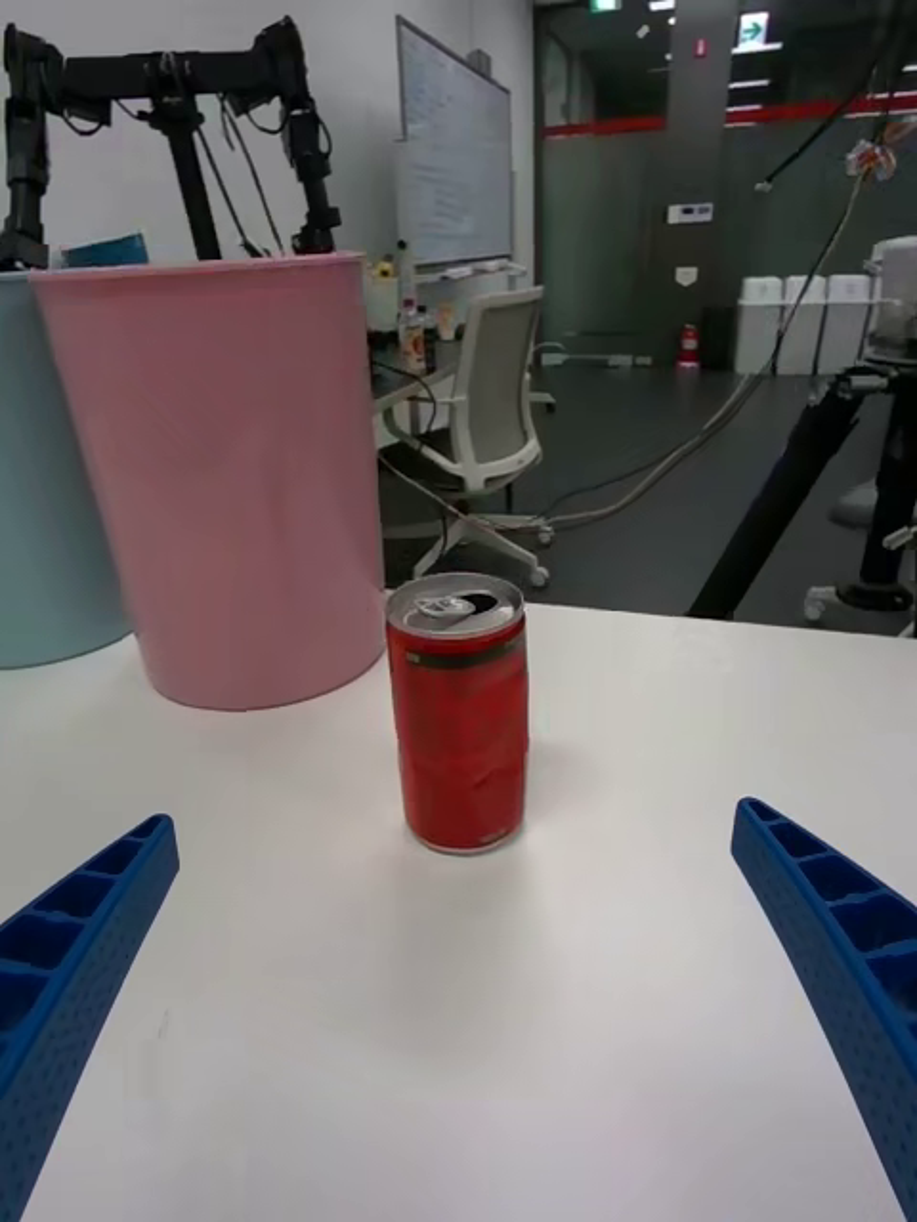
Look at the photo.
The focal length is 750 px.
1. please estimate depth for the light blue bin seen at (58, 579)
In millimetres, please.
450 mm
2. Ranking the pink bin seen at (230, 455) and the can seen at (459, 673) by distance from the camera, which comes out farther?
the pink bin
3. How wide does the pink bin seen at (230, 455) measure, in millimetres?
140 mm
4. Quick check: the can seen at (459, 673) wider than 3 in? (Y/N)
N
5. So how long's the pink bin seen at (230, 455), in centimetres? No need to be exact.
22 cm
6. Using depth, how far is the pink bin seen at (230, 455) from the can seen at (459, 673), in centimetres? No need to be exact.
16 cm
